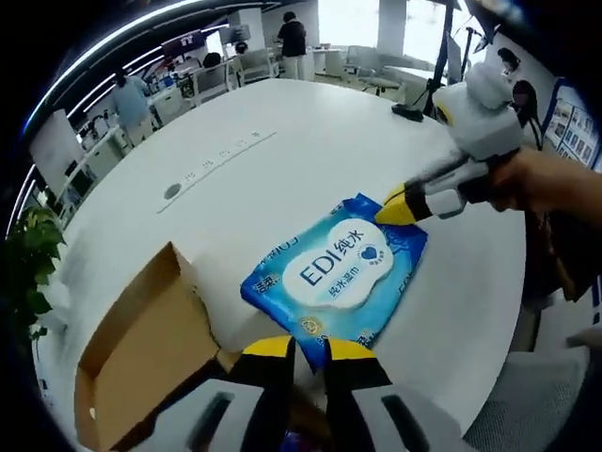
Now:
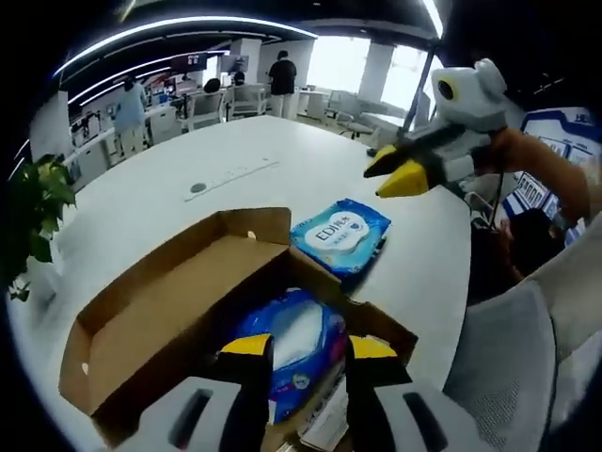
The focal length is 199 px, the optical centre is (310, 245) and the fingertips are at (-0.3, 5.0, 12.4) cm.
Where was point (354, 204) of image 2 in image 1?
[370, 206]
